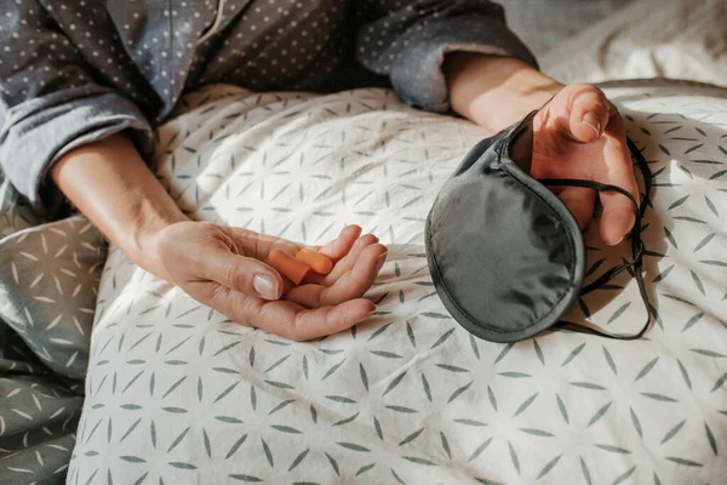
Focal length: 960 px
Operator: Give me the range from the camera to the gray sleep mask.
Robot: 58.8 cm
Operator: What is the depth value of the point at column 657, row 381?
Robot: 56.4 cm
Operator: How far away does the pair of earplugs sit from the point where this was shot?
Robot: 67.3 cm
Operator: Does the point at column 533, row 289 or the point at column 76, row 81 sit farther from the camera?
Robot: the point at column 76, row 81
Operator: The point at column 336, row 412 is how far from the camera?
Robot: 60.1 cm
